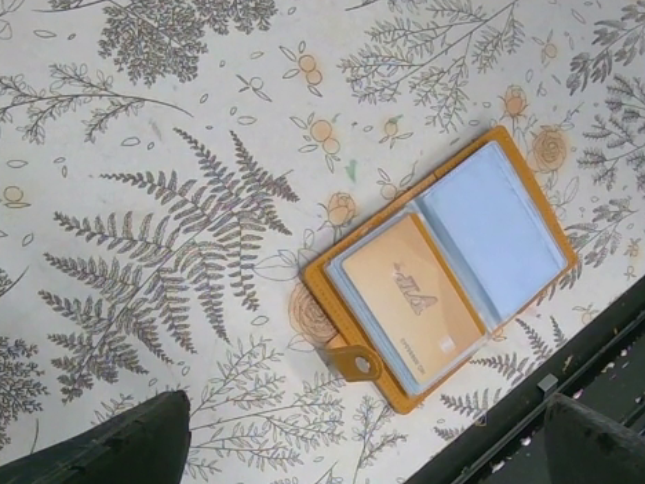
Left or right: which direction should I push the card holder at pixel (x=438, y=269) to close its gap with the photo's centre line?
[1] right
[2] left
2
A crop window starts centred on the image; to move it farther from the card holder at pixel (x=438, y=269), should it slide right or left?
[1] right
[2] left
2
